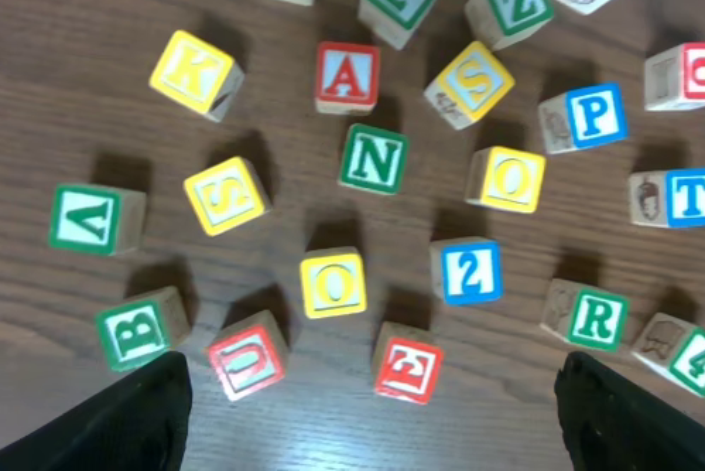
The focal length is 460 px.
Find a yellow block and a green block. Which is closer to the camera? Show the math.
Yellow block: at (192, 68), depth ≈ 21.6 cm
Green block: at (601, 307), depth ≈ 24.1 cm
Depths: 21.6 < 24.1
Closer: yellow block
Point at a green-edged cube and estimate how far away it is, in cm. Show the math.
Location: (375, 154)
Edge pixels: (367, 189), (381, 128)
Size in pixels = √((381 - 367)² + (189 - 128)²) = 63 px
Real size ≈ 3.0 cm
Distance = focal length · real size / size in pixels = 460 · 3.0 / 63 = 21.9 cm
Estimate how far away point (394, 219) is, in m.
0.259
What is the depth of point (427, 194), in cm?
26.0
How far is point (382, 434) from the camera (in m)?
0.264
